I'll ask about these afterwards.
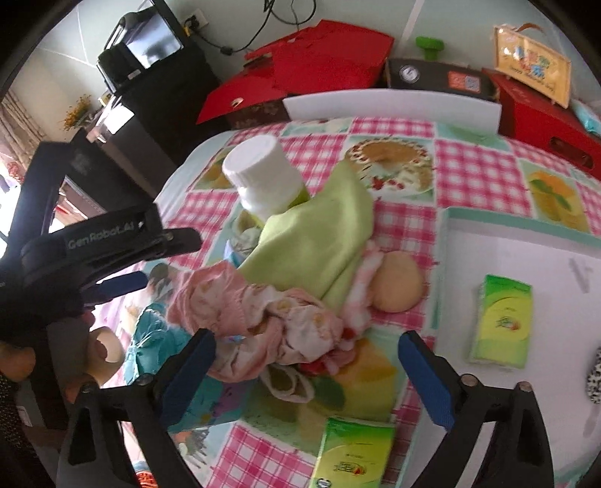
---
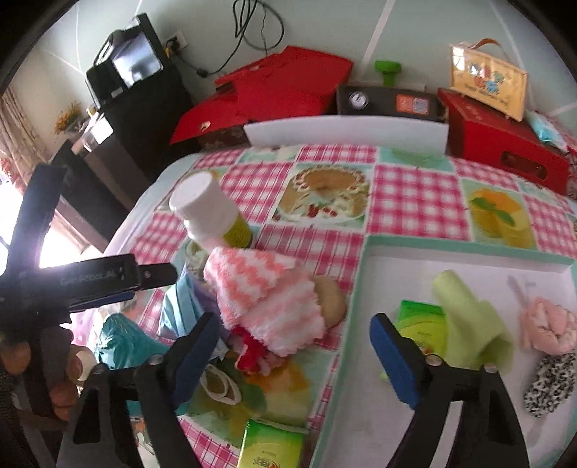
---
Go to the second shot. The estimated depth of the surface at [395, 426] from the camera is 0.115 m.
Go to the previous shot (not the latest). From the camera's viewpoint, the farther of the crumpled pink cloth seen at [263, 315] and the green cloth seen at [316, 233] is the green cloth.
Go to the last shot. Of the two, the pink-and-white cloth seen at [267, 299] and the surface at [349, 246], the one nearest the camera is the pink-and-white cloth seen at [267, 299].
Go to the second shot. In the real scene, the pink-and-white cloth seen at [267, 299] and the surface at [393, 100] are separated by 0.361 m, point to point.
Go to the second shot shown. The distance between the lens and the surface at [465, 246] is 0.156 m.
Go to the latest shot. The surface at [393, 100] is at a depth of 0.274 m.
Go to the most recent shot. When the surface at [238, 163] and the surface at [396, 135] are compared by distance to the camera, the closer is the surface at [396, 135].
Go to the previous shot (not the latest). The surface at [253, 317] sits 0.119 m from the camera.
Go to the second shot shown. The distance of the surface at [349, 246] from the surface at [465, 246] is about 0.118 m.
